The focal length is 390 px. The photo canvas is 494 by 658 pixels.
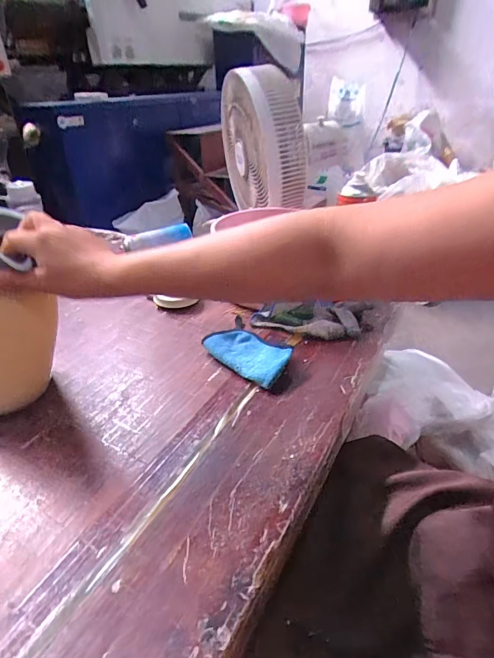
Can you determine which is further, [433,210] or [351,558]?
[351,558]

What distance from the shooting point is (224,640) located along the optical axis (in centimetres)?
30.2

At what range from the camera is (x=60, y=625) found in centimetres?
31.2

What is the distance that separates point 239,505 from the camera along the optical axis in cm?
39.8

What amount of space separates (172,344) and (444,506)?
1.461ft

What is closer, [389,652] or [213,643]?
[213,643]

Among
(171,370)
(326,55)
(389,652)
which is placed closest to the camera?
(389,652)

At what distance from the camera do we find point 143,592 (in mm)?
330

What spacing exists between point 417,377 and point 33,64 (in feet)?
8.571

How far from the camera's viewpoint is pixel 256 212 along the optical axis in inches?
31.42

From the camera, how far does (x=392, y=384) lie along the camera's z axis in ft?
2.561

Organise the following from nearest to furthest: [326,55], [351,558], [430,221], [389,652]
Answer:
[430,221] → [389,652] → [351,558] → [326,55]

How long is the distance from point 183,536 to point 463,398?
0.603 meters

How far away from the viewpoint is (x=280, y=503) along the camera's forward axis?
399 millimetres

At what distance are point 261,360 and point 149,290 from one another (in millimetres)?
234

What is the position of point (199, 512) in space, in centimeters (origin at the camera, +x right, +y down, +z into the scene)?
(-4.8, 18.5, 39.2)

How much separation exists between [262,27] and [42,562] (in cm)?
200.2

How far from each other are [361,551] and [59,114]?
1894 millimetres

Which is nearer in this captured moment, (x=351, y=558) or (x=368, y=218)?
(x=368, y=218)

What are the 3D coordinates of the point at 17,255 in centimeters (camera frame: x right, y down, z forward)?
(-24.1, -7.7, 40.8)

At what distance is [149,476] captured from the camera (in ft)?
1.409

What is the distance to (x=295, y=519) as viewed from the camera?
383 mm

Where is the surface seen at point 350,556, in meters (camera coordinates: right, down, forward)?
(0.120, 0.263, 0.450)
